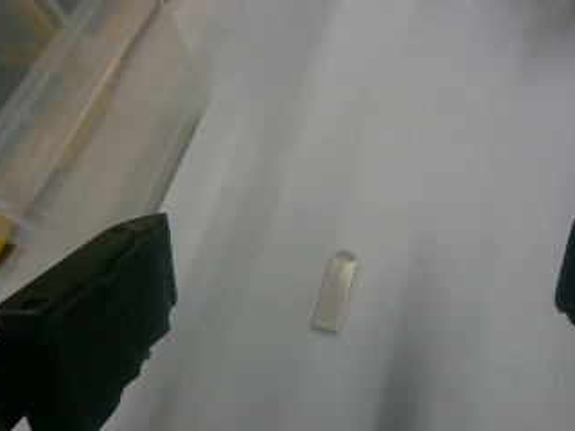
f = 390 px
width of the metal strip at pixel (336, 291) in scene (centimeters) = 1.4
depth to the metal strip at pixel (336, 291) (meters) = 0.185
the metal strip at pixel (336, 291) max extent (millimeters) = 39
